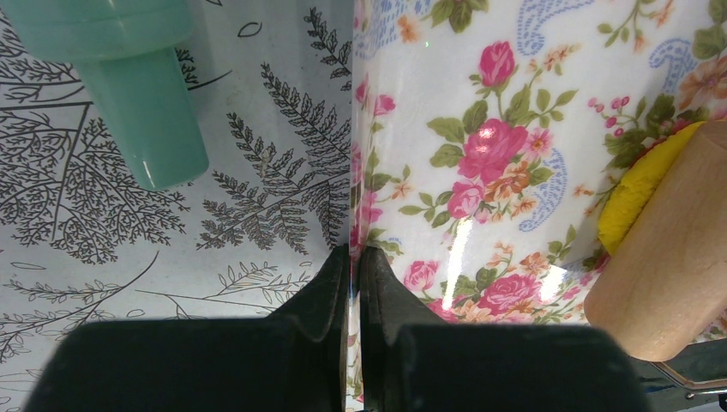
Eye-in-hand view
Q1. Am I, at my fingertips, closer than 7 centimetres to the wooden rolling pin? (Y/N)
A1. N

